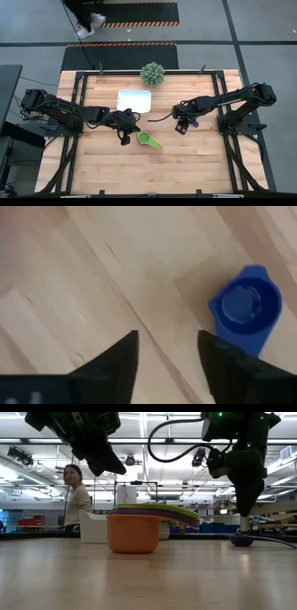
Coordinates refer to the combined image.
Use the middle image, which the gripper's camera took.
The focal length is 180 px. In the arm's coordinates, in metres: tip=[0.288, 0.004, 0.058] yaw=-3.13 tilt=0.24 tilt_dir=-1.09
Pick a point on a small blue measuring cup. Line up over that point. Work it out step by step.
Small blue measuring cup: pixel (245, 308)
Where the gripper would land: (172, 316)
Error right in the image ≈ 0.066 m
Error up in the image ≈ 0.010 m
Image right, in the arm's axes = (cos(yaw), sin(yaw)) = (cos(-3.13), sin(-3.13)) = (-1.000, -0.012)
Image up, in the arm's axes = (-sin(yaw), cos(yaw)) = (0.012, -1.000)
Move = error right × image right + error up × image up = 0.066 × (-1.000, -0.012) + 0.010 × (0.012, -1.000) = (-0.066, -0.011) m
Goal = tip + move = (0.288, 0.004) + (-0.066, -0.011) = (0.222, -0.007) m
Length of the move = √((-0.066)² + (-0.011)²) = 0.067 m
Lined up already (within 0.02 m)? 0.067 ≥ 0.02, so no
